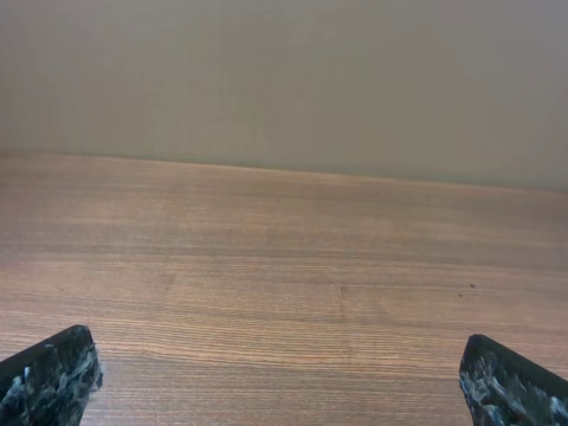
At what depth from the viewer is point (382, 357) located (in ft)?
1.018

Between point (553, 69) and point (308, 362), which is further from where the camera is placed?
point (553, 69)

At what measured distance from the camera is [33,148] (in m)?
0.616

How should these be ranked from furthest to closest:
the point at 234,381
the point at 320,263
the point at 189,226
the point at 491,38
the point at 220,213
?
the point at 491,38 → the point at 220,213 → the point at 189,226 → the point at 320,263 → the point at 234,381

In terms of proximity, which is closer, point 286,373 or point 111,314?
point 286,373

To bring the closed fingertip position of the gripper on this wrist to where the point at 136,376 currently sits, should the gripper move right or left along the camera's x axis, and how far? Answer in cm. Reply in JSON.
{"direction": "left", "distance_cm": 10.6}

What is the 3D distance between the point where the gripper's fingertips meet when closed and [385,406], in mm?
219

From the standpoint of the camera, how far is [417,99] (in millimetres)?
583

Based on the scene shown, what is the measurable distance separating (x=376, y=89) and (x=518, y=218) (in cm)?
27.7

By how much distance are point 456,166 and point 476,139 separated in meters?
0.052

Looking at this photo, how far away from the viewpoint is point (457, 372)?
0.303 meters

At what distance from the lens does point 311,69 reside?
56.1 centimetres

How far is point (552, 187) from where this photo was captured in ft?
2.152

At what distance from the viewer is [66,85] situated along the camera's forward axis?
1.868 feet

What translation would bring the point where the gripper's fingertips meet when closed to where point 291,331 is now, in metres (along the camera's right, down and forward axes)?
(0.007, 0.067, 0.231)

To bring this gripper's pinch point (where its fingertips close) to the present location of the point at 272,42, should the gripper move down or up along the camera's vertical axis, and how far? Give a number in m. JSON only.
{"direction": "up", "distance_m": 0.276}

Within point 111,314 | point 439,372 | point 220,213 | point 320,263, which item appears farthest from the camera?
point 220,213

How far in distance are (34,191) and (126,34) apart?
9.76 inches

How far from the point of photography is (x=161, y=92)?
1.892ft

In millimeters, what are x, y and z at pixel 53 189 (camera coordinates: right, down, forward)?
(-306, -31, 507)

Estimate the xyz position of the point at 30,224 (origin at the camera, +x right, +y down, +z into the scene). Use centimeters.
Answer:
(-28.9, 1.3, 43.4)

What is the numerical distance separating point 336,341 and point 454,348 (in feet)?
0.336

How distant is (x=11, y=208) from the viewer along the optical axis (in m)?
0.458

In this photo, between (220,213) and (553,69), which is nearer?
(220,213)

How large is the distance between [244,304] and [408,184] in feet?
1.235

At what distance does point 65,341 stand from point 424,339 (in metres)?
0.312

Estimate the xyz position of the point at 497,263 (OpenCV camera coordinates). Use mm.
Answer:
(247, 58, 441)
